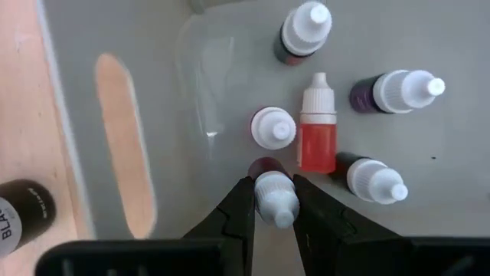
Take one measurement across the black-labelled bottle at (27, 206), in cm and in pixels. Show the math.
Physical size ≈ 3.3 cm
Opposite edges: (27, 180), (27, 242)
Size in the image = 242 - 180 = 62 px
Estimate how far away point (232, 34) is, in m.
0.132
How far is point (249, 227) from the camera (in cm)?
6.7
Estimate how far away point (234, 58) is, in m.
0.133
